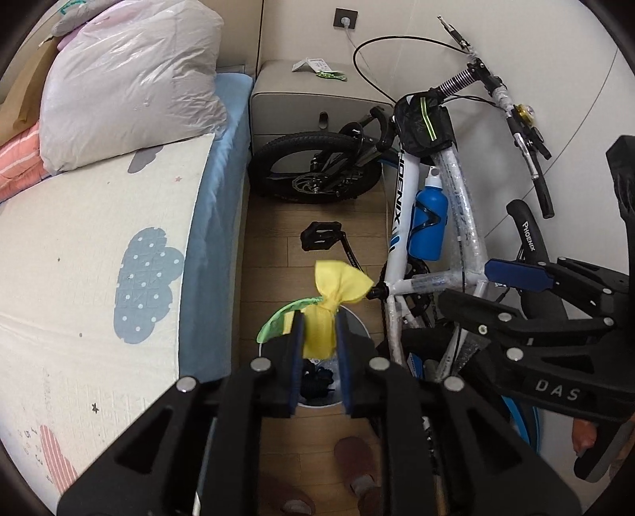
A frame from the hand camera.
the spot at 504,356 to the spot at 268,210 straight line (inches): 36.8
d(the spot at 272,205, the spot at 191,301) (inches): 28.7
camera range to the spot at 272,205 (inches): 37.2
the spot at 413,369–the spot at 428,300 distance (inches): 6.7
the spot at 133,203 depth (from camera) (inches): 11.8
the spot at 413,369 depth (inches): 19.7
